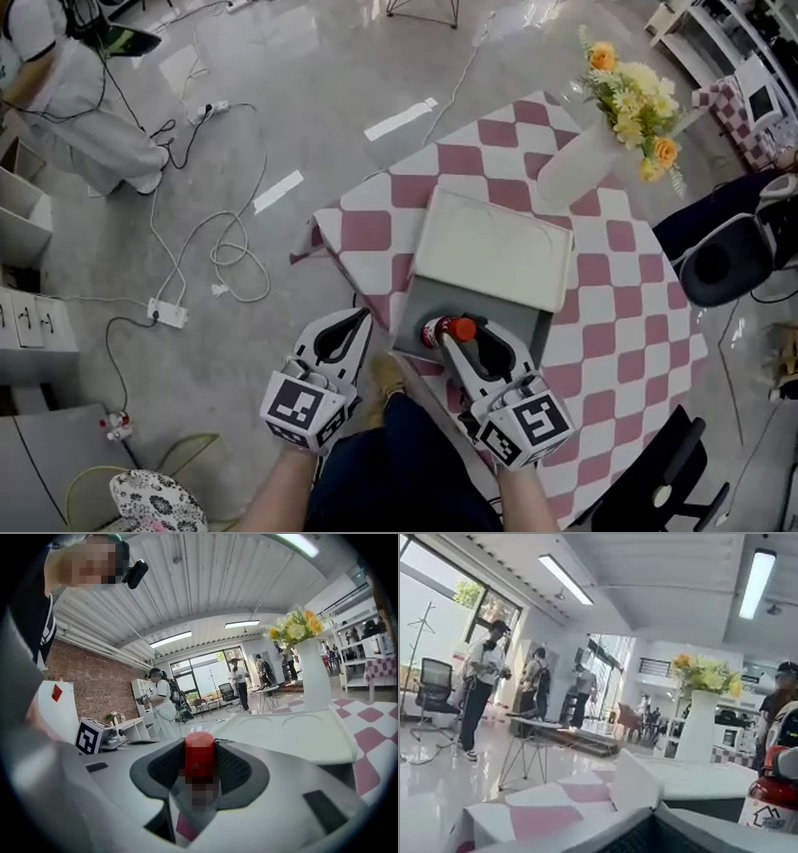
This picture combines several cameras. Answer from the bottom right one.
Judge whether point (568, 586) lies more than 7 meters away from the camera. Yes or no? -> no
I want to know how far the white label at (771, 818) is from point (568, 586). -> roughly 3.48 meters
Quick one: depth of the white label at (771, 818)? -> roughly 0.10 meters
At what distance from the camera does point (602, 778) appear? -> roughly 0.40 meters
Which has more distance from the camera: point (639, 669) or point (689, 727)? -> point (639, 669)
